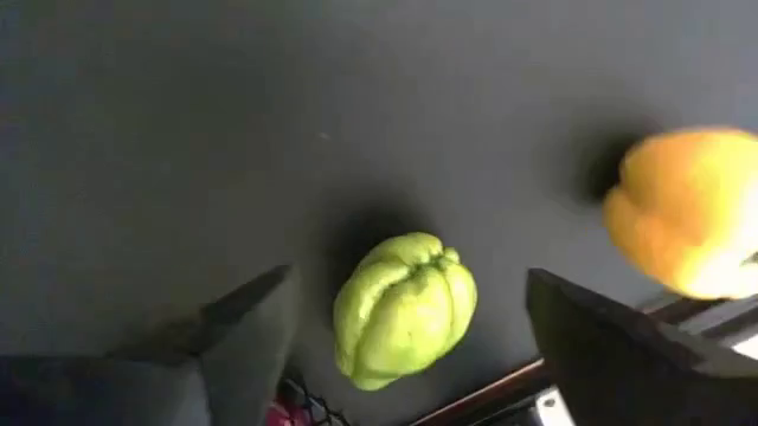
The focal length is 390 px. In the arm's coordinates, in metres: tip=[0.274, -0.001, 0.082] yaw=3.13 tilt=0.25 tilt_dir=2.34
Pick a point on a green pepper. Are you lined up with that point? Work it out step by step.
Green pepper: pixel (404, 309)
Where the gripper would land: (369, 158)
Gap right in the image ≈ 0.002 m
Gap up in the image ≈ -0.032 m
Image right, in the arm's axes = (cos(yaw), sin(yaw)) = (cos(3.13), sin(3.13)) = (-1.000, 0.012)
Image up, in the arm's axes = (-sin(yaw), cos(yaw)) = (-0.012, -1.000)
Move = gap right × image right + gap up × image up = 0.002 × (-1.000, 0.012) + (-0.032) × (-0.012, -1.000) = (-0.002, 0.032) m
Target = tip + move = (0.274, -0.001) + (-0.002, 0.032) = (0.272, 0.031) m
Distance to move = √((-0.002)² + 0.032²) = 0.032 m
Lined up (within 0.02 m)? 0.032 ≥ 0.02, so no
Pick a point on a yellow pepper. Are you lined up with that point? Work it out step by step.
Yellow pepper: pixel (694, 212)
Where the gripper would land: (369, 158)
Gap right in the image ≈ 0.135 m
Gap up in the image ≈ -0.011 m
Image right, in the arm's axes = (cos(yaw), sin(yaw)) = (cos(3.13), sin(3.13)) = (-1.000, 0.012)
Image up, in the arm's axes = (-sin(yaw), cos(yaw)) = (-0.012, -1.000)
Move = gap right × image right + gap up × image up = 0.135 × (-1.000, 0.012) + (-0.011) × (-0.012, -1.000) = (-0.135, 0.013) m
Target = tip + move = (0.274, -0.001) + (-0.135, 0.013) = (0.139, 0.012) m
Distance to move = √((-0.135)² + 0.013²) = 0.136 m
Lined up (within 0.02 m)? 0.136 ≥ 0.02, so no
